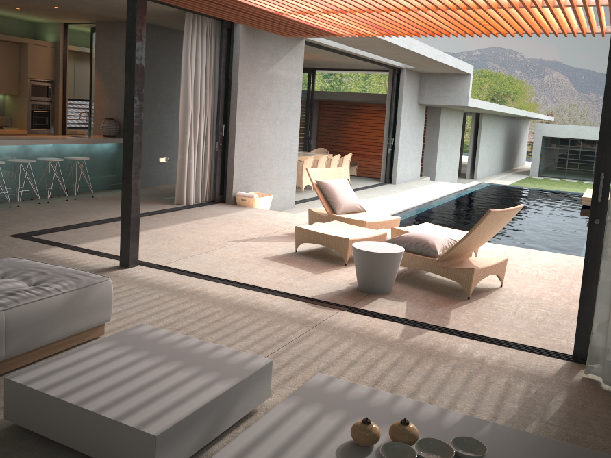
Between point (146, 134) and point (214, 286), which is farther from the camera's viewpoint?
point (146, 134)

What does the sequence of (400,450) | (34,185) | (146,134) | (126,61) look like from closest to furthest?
(400,450) → (126,61) → (34,185) → (146,134)

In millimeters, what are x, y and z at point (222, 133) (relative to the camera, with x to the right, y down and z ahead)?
(-1346, -1550, 9691)

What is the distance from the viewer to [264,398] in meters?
3.18

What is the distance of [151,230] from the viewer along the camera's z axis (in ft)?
24.6

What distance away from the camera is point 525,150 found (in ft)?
131

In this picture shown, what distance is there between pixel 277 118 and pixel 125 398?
8.53m

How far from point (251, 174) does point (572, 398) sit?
24.3ft

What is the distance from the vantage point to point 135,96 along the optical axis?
211 inches

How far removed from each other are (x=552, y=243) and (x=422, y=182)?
8.47 metres

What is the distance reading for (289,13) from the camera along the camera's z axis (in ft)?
24.1

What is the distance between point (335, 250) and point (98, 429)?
4090mm

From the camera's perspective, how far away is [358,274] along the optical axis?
549cm

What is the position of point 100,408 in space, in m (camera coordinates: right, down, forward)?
(-0.86, 0.75, 2.60)

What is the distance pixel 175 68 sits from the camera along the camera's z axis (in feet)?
37.2

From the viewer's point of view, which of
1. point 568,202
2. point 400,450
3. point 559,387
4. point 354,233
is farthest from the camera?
point 568,202

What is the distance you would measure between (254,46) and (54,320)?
7.16m

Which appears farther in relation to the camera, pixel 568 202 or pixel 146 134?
pixel 568 202

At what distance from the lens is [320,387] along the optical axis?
2.94 metres

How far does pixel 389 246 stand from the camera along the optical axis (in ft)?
18.2

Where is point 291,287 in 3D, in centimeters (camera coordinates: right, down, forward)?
(-13, 52, 548)

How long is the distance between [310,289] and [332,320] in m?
0.85

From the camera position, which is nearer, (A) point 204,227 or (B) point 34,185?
(A) point 204,227
